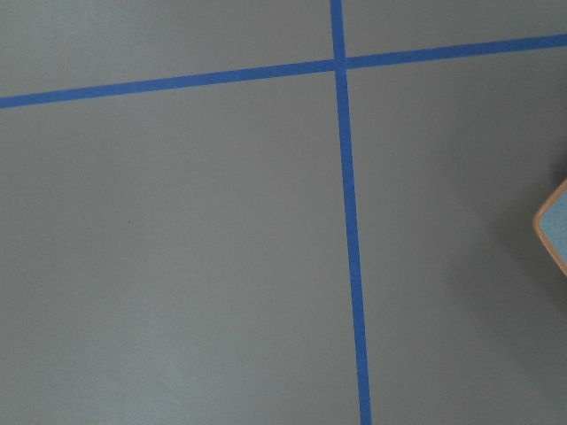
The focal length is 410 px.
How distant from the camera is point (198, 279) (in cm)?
39.2

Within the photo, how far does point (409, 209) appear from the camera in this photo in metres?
0.366

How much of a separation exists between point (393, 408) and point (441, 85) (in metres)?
0.296

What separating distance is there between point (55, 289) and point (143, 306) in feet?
0.301

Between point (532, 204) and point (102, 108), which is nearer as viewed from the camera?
point (532, 204)

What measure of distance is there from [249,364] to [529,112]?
0.338 meters

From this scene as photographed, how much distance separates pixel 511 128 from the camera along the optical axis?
352mm

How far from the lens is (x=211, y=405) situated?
15.78 inches

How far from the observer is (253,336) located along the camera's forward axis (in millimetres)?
391

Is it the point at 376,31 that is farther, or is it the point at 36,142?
the point at 36,142

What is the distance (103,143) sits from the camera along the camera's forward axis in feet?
1.283

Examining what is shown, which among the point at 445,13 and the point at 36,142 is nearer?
the point at 445,13

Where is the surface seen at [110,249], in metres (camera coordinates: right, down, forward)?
(-0.168, 0.034, 0.399)

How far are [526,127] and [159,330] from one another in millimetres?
382

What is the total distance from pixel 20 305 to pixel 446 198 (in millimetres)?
425

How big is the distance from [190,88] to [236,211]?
0.398ft

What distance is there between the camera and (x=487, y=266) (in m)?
0.362

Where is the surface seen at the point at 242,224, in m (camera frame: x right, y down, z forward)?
(-0.039, 0.010, 0.384)

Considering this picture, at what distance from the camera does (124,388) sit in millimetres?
409

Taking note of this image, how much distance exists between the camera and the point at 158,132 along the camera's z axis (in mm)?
385

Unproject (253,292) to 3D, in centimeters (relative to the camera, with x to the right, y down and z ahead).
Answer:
(-2.8, 7.4, 38.8)
